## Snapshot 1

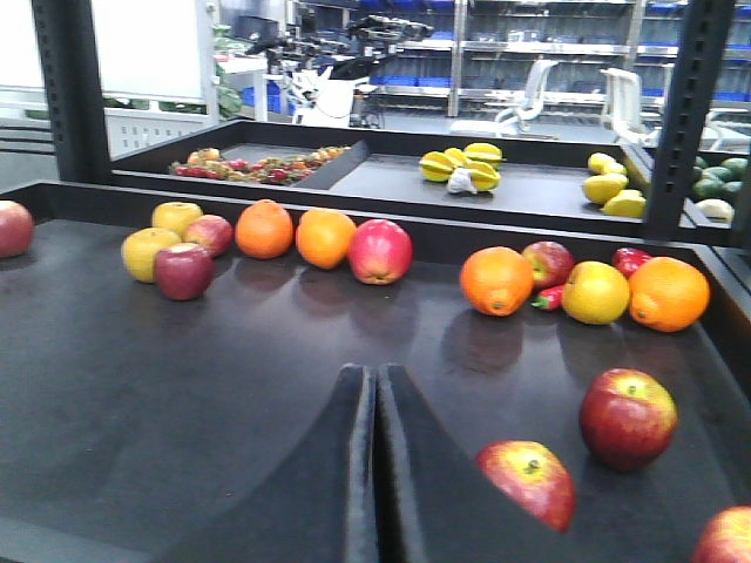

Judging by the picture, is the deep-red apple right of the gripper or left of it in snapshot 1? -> Right.
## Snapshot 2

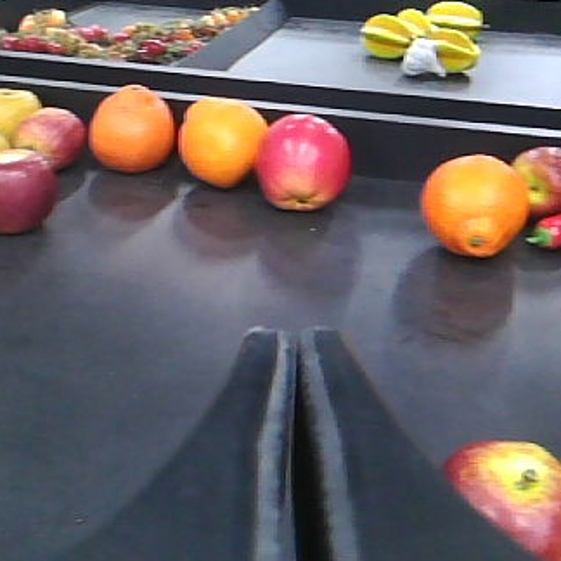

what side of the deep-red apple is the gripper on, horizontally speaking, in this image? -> Left.
